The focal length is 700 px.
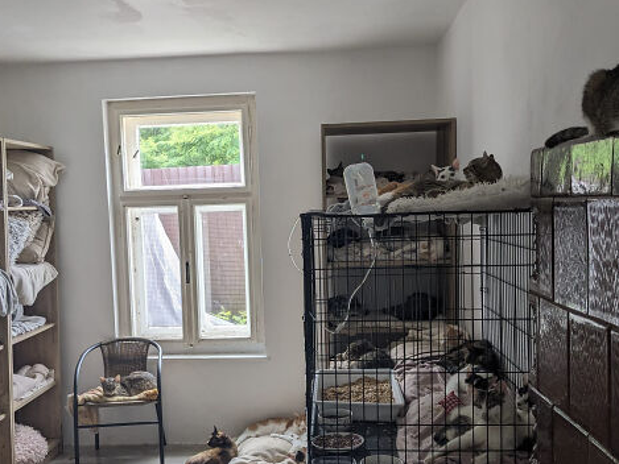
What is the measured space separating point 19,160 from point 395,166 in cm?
229

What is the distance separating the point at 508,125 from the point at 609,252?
172cm

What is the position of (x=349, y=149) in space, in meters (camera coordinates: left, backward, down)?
(-0.24, -4.37, -0.51)

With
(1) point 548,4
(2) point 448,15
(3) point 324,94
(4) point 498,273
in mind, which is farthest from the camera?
(3) point 324,94

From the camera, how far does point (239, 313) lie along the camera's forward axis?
4.69 metres

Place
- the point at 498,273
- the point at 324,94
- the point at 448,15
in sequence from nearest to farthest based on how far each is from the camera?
the point at 498,273
the point at 448,15
the point at 324,94

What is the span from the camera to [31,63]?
4.51 metres

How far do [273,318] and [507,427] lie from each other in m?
2.82

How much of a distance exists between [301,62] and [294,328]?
1696 mm

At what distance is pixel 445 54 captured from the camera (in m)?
4.14

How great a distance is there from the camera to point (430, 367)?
7.71 feet

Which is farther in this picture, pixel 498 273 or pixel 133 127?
pixel 133 127

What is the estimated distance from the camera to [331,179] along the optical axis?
153 inches

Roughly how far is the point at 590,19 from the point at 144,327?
3.62 meters

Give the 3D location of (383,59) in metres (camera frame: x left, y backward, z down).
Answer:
(-0.46, -4.43, -1.07)

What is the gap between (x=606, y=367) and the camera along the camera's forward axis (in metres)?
1.07

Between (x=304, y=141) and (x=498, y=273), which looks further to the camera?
(x=304, y=141)

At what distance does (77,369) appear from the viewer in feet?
13.5

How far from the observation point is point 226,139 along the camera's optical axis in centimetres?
462

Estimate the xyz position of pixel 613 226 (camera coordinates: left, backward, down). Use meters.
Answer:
(-0.45, -1.05, -0.01)

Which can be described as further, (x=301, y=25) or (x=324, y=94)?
(x=324, y=94)

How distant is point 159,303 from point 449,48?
2.45 metres

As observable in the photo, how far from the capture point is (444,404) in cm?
198
